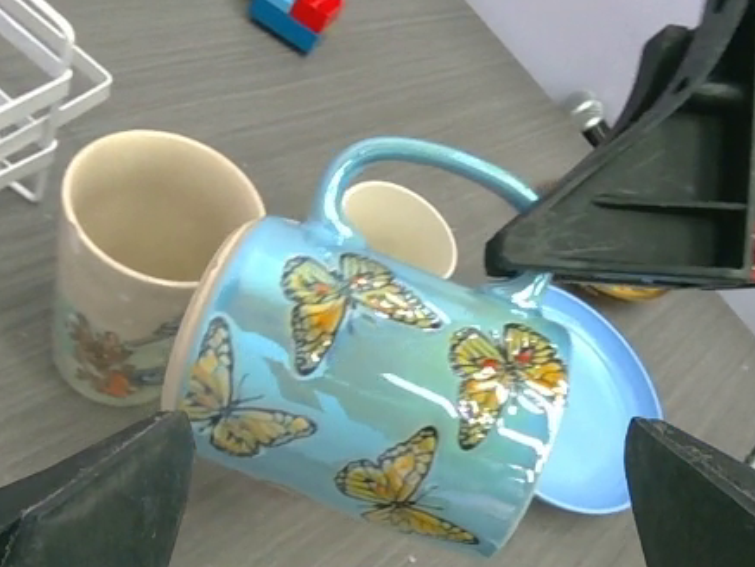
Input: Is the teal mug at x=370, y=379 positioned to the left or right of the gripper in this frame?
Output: left
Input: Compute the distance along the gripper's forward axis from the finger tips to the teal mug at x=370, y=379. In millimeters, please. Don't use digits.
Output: forty-five millimetres
